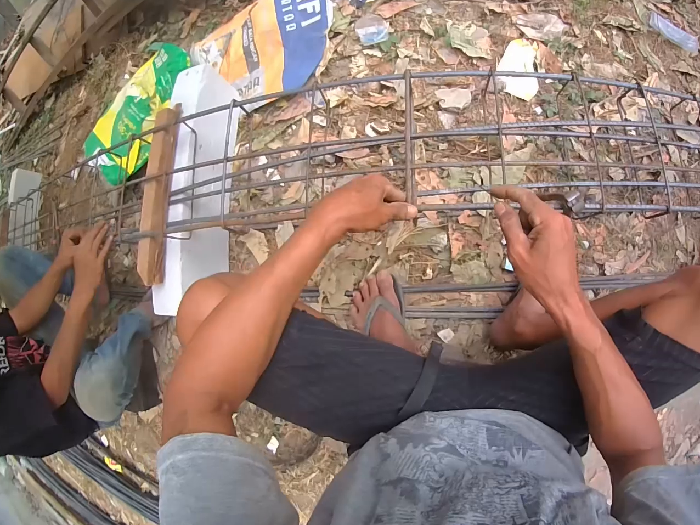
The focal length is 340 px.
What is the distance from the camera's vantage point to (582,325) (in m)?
0.284

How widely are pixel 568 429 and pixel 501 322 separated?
269 mm

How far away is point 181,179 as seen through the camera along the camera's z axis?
0.649m

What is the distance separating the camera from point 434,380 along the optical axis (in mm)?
453

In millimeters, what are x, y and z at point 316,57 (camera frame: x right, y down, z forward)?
(-104, -504, 722)

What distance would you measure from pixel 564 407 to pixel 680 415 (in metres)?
0.648

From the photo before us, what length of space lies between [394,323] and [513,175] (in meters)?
0.410

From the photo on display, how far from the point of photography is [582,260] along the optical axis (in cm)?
61.4

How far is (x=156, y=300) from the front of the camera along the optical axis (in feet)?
2.143

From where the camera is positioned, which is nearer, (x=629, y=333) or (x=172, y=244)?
(x=629, y=333)

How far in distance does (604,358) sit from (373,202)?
0.317 meters

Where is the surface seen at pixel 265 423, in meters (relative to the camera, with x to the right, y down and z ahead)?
(-0.234, 0.412, 0.790)

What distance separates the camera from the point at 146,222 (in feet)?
1.931

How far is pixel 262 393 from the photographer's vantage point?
0.422 metres

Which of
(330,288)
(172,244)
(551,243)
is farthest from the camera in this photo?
(330,288)

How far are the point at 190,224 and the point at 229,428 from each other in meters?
0.480

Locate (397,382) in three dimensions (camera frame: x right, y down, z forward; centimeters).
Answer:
(6.3, 16.8, 44.8)

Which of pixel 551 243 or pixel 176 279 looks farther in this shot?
pixel 176 279

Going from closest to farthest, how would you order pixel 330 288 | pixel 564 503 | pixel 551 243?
pixel 564 503 < pixel 551 243 < pixel 330 288

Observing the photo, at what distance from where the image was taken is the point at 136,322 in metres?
0.708

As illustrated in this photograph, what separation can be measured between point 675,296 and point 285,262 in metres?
0.462

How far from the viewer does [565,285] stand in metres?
0.293
